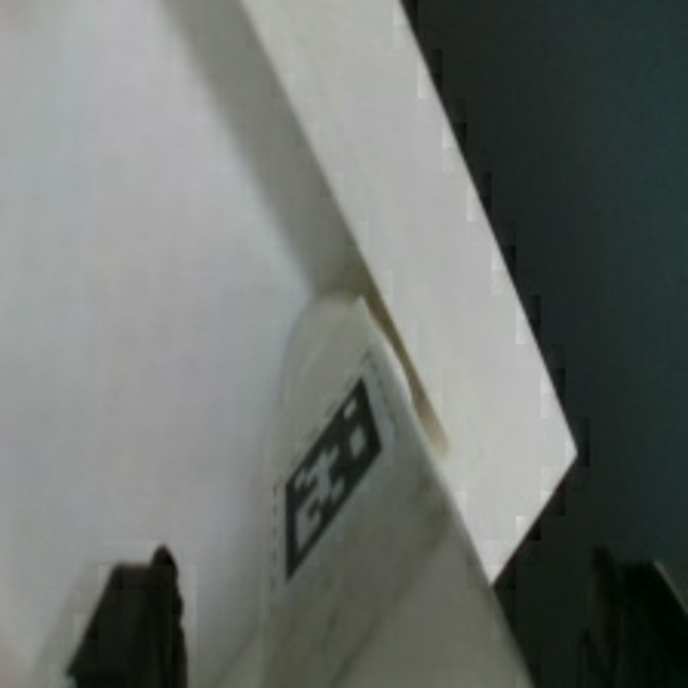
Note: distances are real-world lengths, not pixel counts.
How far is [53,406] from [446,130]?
0.118 meters

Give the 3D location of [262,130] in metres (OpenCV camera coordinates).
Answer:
(-0.024, -0.033, 0.138)

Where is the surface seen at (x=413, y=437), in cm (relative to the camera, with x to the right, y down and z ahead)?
(1.0, 0.9, 7.5)

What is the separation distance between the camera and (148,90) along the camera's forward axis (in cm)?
13.2

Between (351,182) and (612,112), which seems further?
(612,112)

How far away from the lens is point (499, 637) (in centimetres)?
6.2

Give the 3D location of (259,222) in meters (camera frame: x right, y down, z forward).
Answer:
(-0.026, -0.019, 0.141)

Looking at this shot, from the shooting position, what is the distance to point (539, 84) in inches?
5.88

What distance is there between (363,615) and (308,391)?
0.057 metres

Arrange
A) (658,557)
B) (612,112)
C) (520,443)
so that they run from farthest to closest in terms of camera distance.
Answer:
(658,557) → (612,112) → (520,443)

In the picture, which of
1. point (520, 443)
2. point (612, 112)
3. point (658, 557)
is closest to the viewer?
point (520, 443)

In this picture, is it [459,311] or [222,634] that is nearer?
[459,311]

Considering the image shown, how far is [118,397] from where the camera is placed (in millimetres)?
143

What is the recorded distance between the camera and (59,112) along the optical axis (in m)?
0.129

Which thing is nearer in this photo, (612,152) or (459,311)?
(459,311)

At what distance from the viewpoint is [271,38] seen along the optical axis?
109mm

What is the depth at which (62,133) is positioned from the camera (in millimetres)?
130

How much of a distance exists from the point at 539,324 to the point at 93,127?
13.8 cm

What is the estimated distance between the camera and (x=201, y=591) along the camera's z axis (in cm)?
15.6

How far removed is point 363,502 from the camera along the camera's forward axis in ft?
0.248

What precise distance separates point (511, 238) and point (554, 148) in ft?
0.066

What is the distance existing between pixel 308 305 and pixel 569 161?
0.284 ft

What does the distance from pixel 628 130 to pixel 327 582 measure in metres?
0.138
